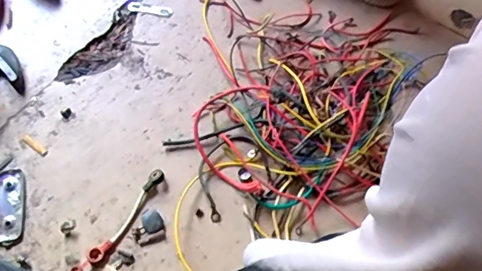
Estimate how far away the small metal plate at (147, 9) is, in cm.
68.3
